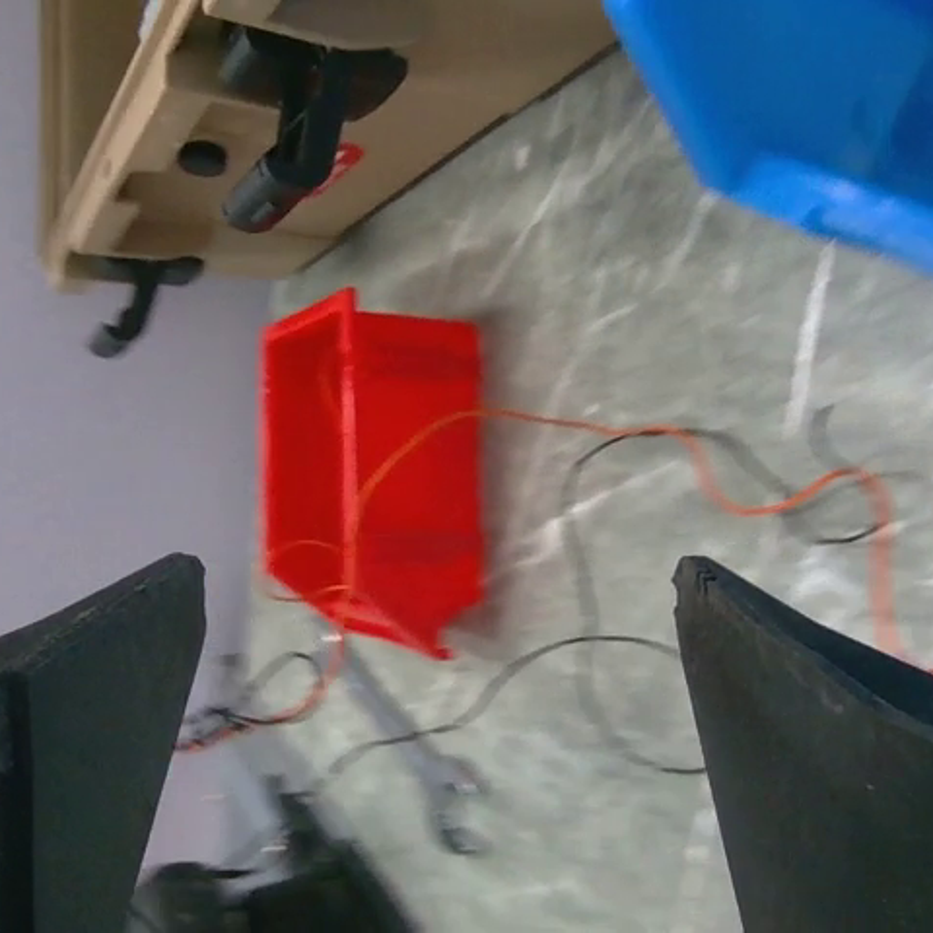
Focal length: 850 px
* **gripper advance to level with the red plastic bin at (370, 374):** 20.6 cm
* **the red plastic bin left or right of hand:** left
* **finger-to-wrench gap:** 35.1 cm
